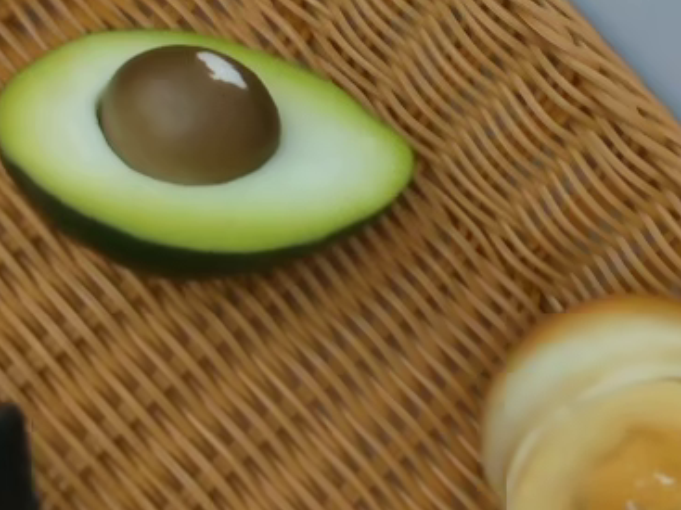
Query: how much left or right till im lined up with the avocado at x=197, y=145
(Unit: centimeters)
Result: left: 5.6 centimetres
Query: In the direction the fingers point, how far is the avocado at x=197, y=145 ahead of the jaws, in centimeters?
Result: 11.8 centimetres
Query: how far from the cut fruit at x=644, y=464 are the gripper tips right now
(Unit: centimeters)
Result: 12.2 centimetres
